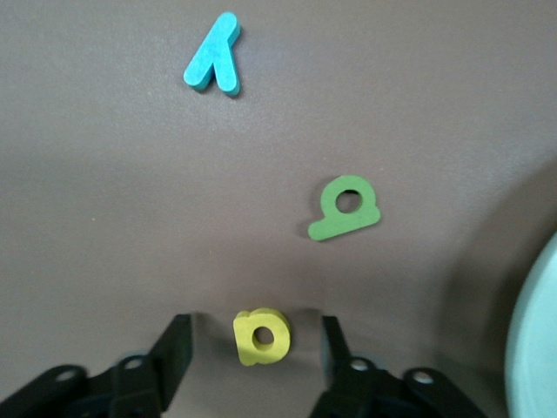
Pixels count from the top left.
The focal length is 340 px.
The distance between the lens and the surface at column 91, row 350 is 7 inches.
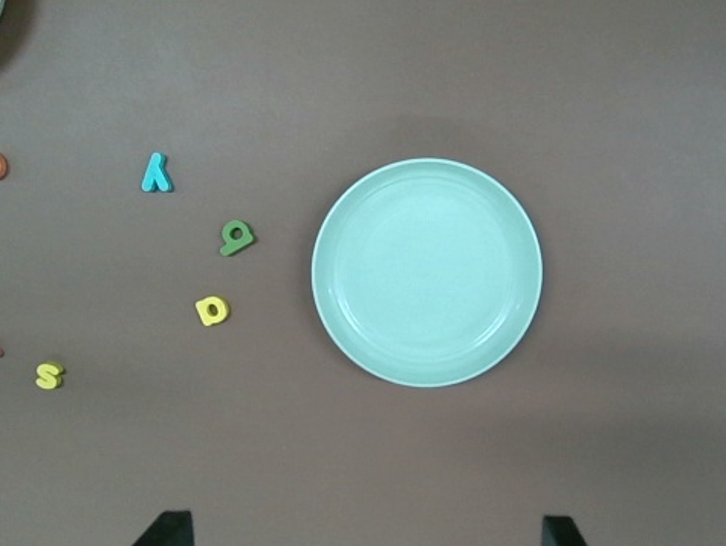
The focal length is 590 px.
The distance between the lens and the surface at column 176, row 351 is 22 inches.
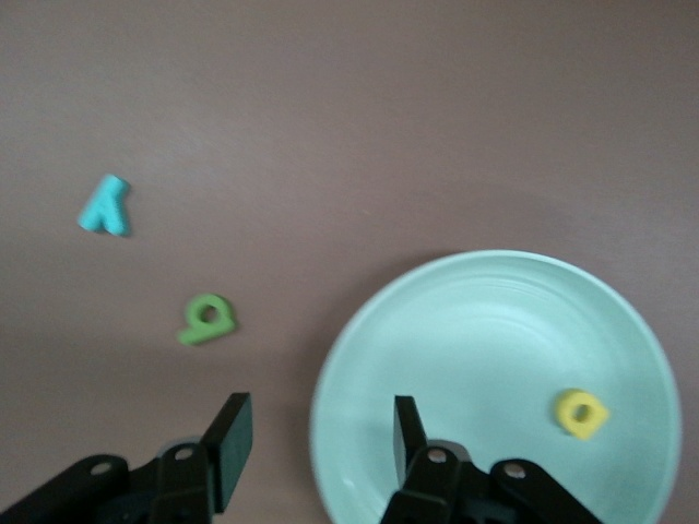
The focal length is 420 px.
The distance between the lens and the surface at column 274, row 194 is 10 inches.
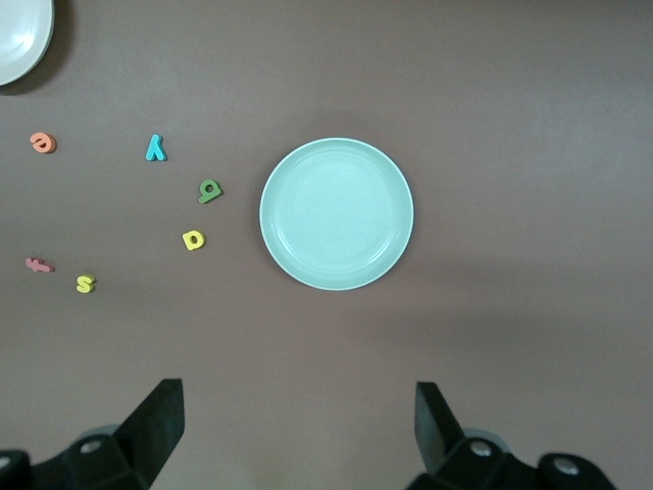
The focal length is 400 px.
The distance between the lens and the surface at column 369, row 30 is 19 inches.
